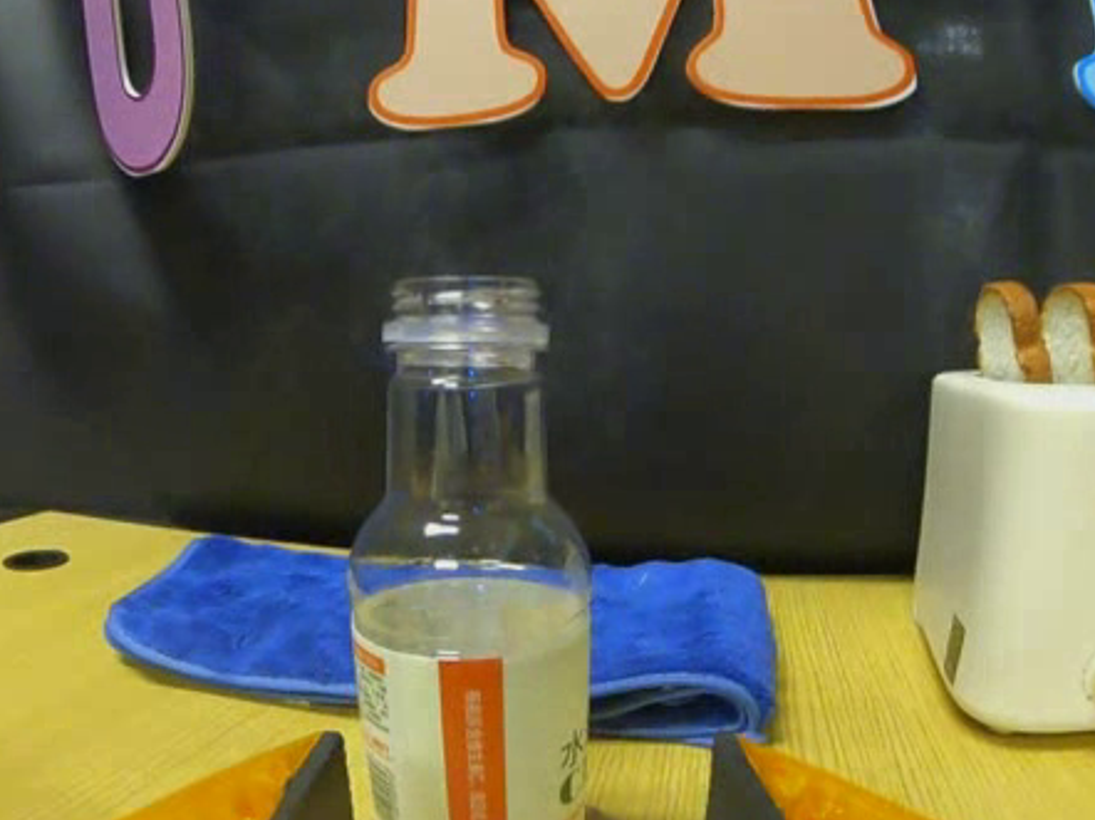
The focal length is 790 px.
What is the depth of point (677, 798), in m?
0.25
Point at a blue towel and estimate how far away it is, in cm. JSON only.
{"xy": [234, 623], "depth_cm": 36.4}
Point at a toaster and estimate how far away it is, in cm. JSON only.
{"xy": [1081, 474], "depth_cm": 23.5}
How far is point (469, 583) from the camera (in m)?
0.17
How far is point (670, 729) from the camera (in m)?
0.29
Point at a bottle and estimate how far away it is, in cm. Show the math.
Position in the image: (464, 556)
Edge pixels: (350, 601), (588, 601)
Size in pixels = 588 − 350 = 238 px
Physical size ≈ 5.4 cm
Distance from the camera = focal length × physical size / size in pixels = 790 × 5.4 / 238 = 17.9 cm
